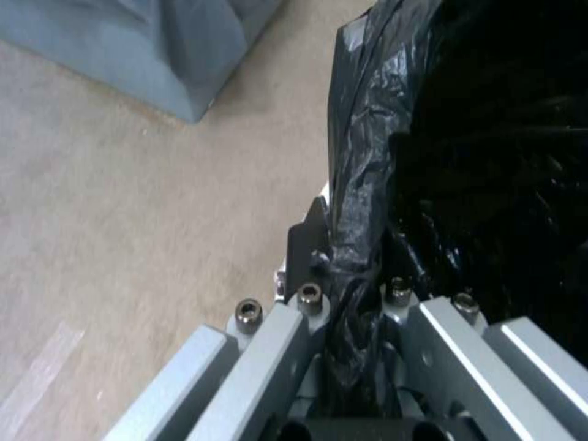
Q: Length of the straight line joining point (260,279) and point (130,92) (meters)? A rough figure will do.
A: Roughly 0.47 meters
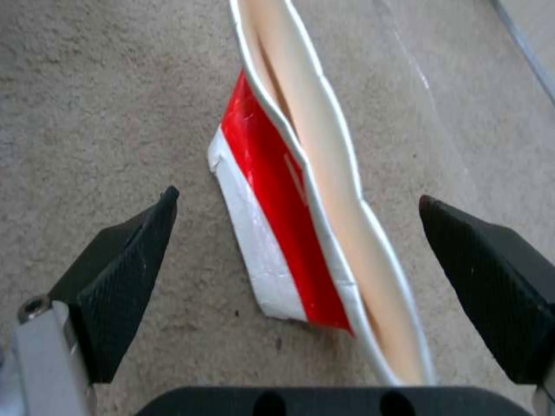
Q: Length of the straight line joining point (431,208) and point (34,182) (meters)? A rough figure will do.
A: Roughly 0.18 meters
